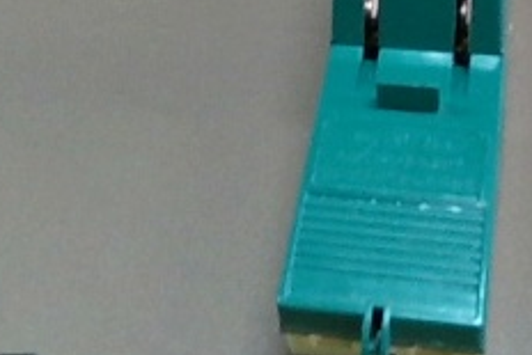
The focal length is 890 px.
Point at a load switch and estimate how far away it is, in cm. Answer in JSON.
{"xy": [400, 188], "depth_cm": 19.4}
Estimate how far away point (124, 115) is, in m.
0.249
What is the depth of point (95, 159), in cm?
24.1
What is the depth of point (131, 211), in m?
0.230
